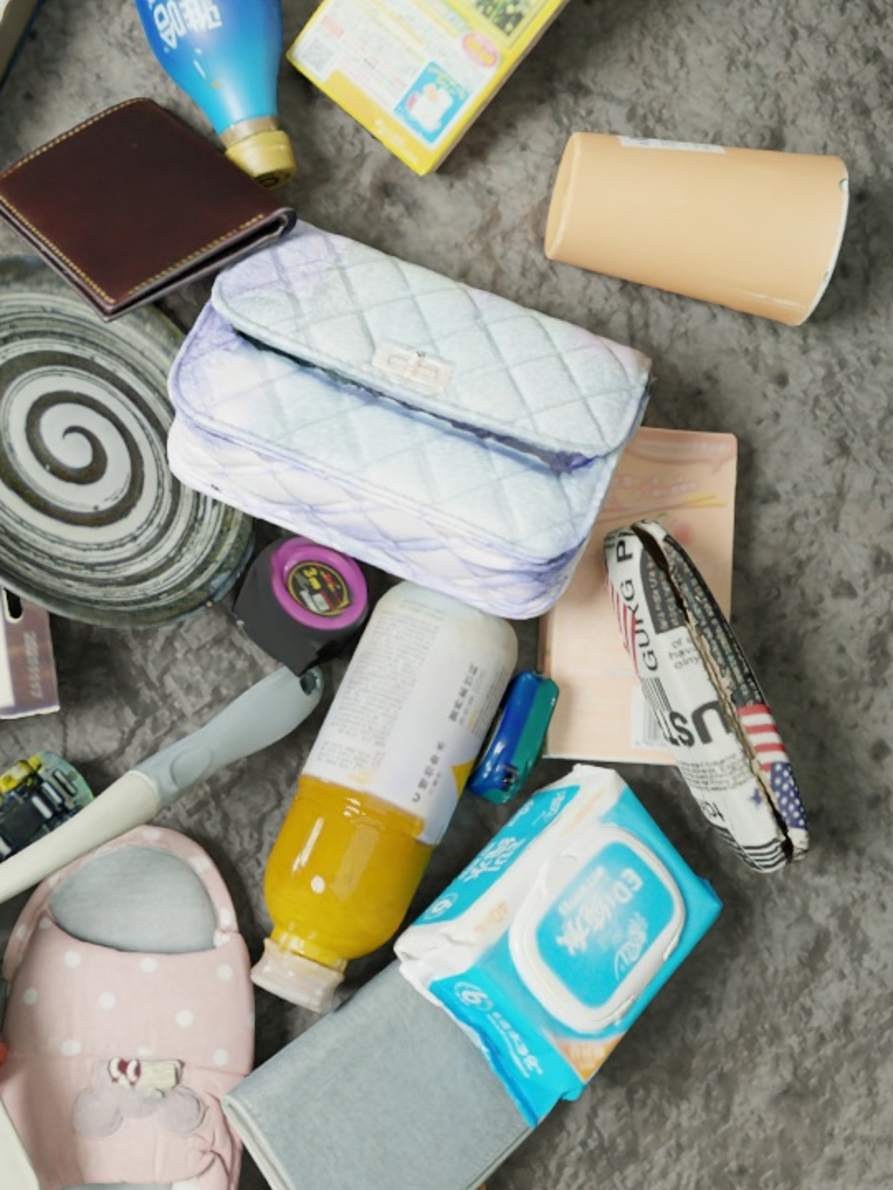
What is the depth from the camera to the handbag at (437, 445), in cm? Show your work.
Edges: (191, 328), (603, 500)
True size across the view ≈ 19.3 cm
Size in pixels = √((603 - 191)² + (500 - 328)²) = 446 px
Focal length ≈ 1520 px
Depth = focal length · true size / size in pixels = 1520 · 19.3 / 446 = 65.8 cm
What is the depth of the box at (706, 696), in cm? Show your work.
Edges: (626, 525), (777, 870)
True size across the view ≈ 16.4 cm
Size in pixels = √((777 - 626)² + (870 - 525)²) = 377 px
Depth = focal length · true size / size in pixels = 1520 · 16.4 / 377 = 66.1 cm
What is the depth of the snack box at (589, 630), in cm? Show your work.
Edges: (706, 432), (580, 760)
True size across the view ≈ 16.4 cm
Size in pixels = √((706 - 580)² + (760 - 432)²) = 351 px
Depth = focal length · true size / size in pixels = 1520 · 16.4 / 351 = 71.0 cm
